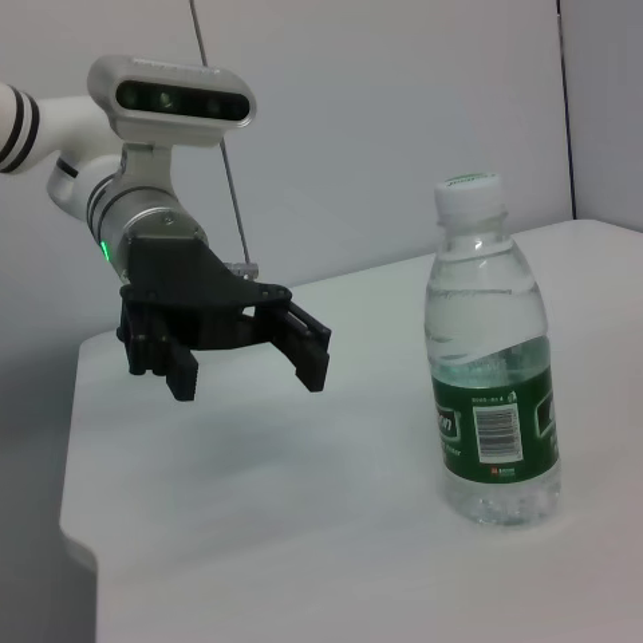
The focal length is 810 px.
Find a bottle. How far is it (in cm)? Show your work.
Pixel: (494, 402)
Opposite edges: (471, 175), (503, 522)
Apparent span = √((503 - 471)² + (522 - 175)²) = 348 px
True span ≈ 17.6 cm
Depth = focal length · true span / apparent span = 810 · 17.6 / 348 = 41.0 cm
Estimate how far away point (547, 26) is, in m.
0.907
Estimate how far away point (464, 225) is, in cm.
38.1
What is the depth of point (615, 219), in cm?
90.8
